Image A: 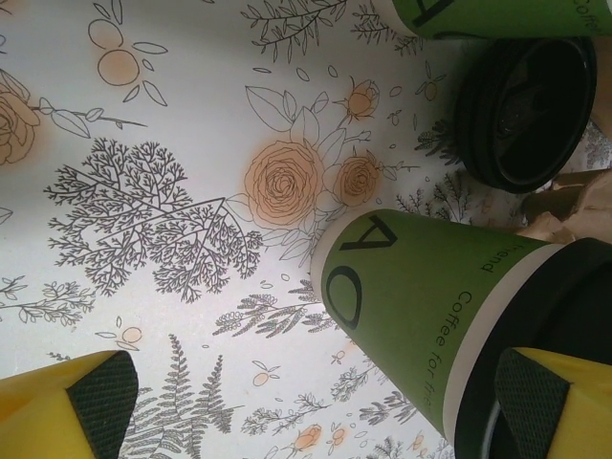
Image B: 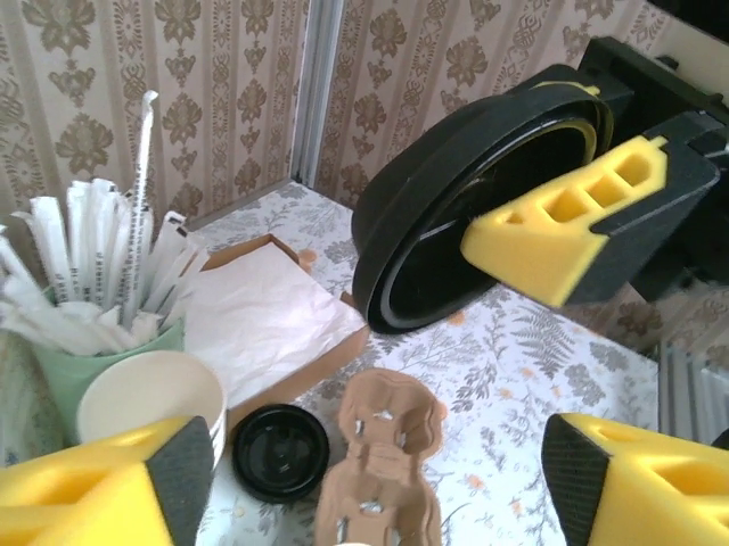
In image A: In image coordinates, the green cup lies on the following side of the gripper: right.
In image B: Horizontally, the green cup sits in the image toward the left.
